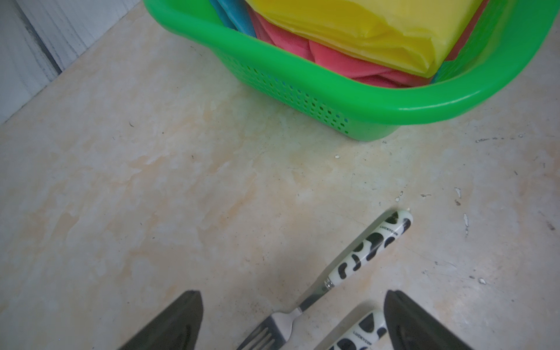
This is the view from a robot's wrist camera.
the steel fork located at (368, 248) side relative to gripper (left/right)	right
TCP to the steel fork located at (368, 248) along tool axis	5 cm
